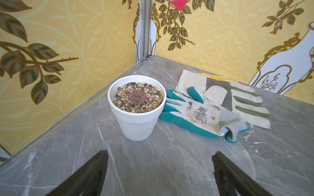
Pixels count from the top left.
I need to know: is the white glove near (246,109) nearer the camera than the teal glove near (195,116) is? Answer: No.
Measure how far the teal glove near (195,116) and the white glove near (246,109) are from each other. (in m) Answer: Approximately 0.16 meters.
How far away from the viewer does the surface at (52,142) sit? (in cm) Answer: Approximately 19 centimeters.
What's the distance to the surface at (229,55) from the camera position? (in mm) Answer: Approximately 423 millimeters.
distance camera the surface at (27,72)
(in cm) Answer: Approximately 19 centimeters.
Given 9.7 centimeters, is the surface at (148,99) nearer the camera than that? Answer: No.
